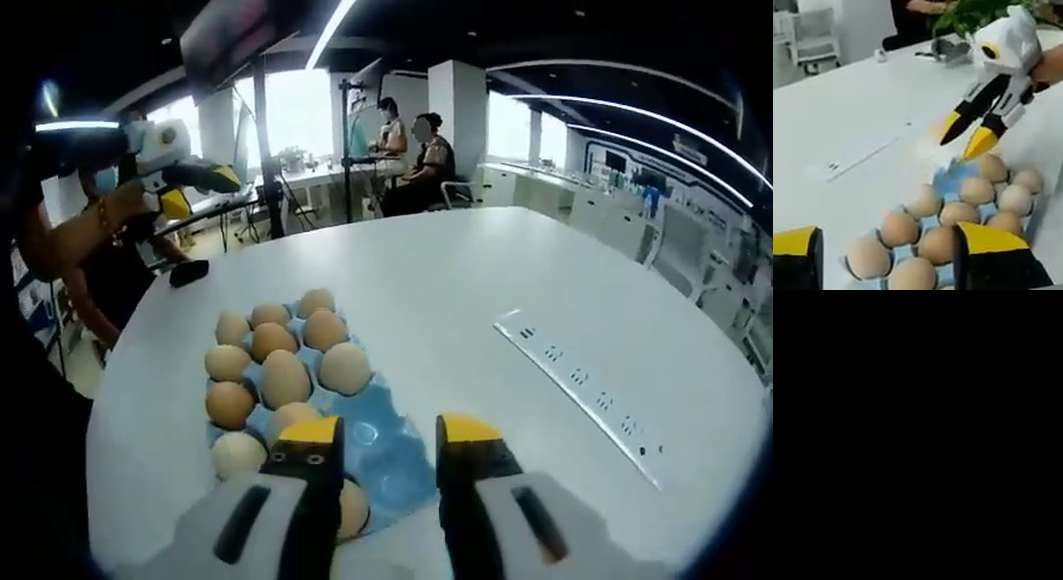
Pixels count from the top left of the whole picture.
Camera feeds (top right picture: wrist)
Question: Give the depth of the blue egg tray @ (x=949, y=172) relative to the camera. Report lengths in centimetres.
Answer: 39.3 centimetres.

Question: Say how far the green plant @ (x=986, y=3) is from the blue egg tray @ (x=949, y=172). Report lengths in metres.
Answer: 0.638 metres.

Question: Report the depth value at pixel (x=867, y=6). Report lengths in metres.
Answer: 3.143 metres.

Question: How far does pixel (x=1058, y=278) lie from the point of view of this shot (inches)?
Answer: 9.8 inches.

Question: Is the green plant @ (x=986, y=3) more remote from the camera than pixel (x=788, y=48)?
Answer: No.

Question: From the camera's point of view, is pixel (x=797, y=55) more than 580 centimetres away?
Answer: No.

